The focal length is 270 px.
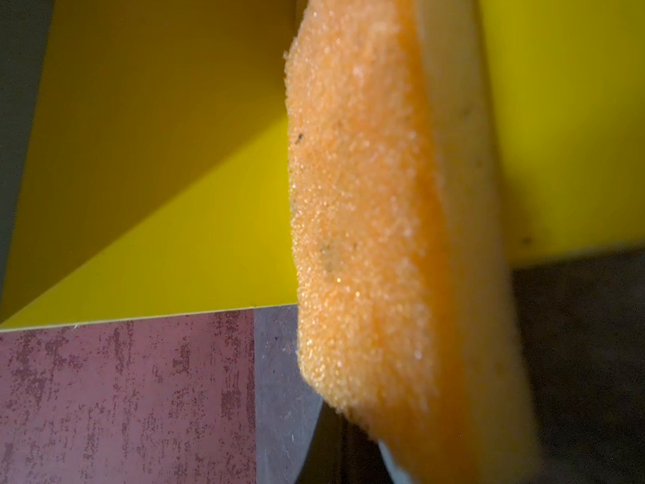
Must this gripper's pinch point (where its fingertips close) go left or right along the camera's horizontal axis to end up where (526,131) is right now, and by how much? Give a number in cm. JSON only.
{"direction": "right", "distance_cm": 3.0}

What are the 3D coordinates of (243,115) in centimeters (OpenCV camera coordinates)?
(-4.5, -6.9, 15.9)

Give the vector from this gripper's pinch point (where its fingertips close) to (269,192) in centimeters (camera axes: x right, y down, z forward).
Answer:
(-3.5, -7.5, 5.9)

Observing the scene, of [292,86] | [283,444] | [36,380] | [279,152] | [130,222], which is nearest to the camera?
[292,86]

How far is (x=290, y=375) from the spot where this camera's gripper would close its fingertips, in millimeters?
158

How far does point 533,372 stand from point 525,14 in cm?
6.3

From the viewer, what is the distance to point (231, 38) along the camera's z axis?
16.7 cm

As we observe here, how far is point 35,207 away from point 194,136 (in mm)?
70

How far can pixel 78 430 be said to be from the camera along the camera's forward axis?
1.354 feet

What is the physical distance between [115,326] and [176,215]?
429 mm

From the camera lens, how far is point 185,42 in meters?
0.16

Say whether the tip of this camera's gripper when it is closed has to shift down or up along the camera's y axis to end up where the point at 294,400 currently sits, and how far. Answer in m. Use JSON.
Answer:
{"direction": "down", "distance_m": 0.073}

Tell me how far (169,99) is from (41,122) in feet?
0.17

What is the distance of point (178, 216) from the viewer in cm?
13.7

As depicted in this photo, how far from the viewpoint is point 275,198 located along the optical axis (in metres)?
0.15

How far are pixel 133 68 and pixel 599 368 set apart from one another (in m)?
0.20

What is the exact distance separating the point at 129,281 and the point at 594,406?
154mm

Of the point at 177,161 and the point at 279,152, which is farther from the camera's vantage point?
the point at 279,152

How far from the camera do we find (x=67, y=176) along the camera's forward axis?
12.5 centimetres

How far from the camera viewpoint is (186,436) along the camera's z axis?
452 mm

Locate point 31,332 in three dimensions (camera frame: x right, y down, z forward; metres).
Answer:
(-0.416, 0.121, 0.420)

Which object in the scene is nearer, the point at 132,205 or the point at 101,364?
the point at 132,205

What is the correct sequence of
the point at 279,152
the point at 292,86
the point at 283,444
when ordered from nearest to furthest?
the point at 292,86 < the point at 279,152 < the point at 283,444

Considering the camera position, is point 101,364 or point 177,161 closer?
point 177,161

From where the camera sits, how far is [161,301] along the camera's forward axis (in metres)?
0.13

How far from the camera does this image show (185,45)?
0.16 meters

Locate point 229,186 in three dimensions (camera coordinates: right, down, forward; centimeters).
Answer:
(-4.9, -2.8, 14.8)
